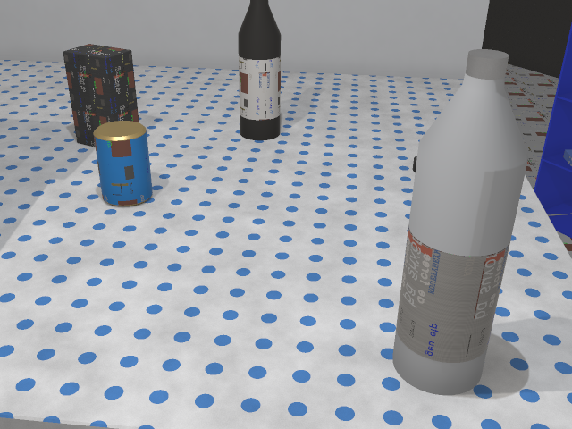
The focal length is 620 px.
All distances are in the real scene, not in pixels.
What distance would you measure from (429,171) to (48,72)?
1.286 metres

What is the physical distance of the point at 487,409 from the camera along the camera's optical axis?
0.571 metres

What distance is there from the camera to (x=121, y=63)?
3.448 feet

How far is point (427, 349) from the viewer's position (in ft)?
1.863

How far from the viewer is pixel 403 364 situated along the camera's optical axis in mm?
598

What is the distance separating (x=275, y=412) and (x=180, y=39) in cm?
120.0

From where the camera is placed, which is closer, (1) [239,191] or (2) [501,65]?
(2) [501,65]

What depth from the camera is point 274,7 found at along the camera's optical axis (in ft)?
4.918

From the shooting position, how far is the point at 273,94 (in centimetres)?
112.1

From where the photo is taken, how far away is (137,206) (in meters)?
0.914

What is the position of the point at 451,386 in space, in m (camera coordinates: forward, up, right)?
(0.581, -0.161, 0.155)

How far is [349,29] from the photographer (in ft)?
4.937

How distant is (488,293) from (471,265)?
0.039 m

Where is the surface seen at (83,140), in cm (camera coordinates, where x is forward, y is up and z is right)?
(111.9, 13.3, -36.5)

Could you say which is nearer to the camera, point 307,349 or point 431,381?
point 431,381

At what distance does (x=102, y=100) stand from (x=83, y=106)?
4.9 cm

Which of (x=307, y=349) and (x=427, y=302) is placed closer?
(x=427, y=302)
